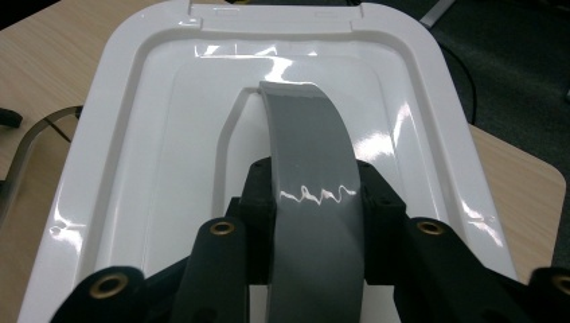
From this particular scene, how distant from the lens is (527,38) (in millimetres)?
1504

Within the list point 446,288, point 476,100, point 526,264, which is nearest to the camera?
point 446,288

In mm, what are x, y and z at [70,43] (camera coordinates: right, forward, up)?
(-333, 451, 183)

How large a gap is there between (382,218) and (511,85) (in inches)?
65.27

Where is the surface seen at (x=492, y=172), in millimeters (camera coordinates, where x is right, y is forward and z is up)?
(269, 375, -15)

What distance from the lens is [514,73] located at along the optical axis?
54.05 inches

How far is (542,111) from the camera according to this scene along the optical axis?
1.262m

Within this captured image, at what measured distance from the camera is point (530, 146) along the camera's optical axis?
3.816ft

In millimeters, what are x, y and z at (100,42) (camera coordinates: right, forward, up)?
(-290, 457, 187)

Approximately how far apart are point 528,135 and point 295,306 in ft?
4.949

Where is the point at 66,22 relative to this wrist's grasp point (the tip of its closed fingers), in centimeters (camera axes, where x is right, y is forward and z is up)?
(-36.6, 36.3, 23.4)

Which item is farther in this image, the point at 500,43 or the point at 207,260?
the point at 500,43

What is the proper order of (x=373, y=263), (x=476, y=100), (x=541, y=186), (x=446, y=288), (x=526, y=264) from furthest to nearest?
(x=476, y=100), (x=541, y=186), (x=526, y=264), (x=373, y=263), (x=446, y=288)

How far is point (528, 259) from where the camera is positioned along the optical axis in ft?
1.054

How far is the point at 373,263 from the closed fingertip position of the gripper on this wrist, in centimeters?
4.2

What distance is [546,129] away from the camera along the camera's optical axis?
1.209 metres

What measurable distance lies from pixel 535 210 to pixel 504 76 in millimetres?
1327

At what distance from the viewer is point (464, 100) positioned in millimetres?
1270

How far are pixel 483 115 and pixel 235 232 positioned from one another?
1463 mm

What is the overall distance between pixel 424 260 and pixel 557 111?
168.9 cm

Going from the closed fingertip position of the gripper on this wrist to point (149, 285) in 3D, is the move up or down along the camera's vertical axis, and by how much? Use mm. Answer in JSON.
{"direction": "down", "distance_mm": 20}

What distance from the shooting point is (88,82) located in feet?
1.358

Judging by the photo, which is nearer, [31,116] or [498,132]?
[31,116]

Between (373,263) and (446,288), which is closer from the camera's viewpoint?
(446,288)

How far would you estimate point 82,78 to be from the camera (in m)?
0.417

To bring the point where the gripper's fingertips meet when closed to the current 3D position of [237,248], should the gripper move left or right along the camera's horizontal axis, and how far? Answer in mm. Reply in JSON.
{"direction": "left", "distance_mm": 19}

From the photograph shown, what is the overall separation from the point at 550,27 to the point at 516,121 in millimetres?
778
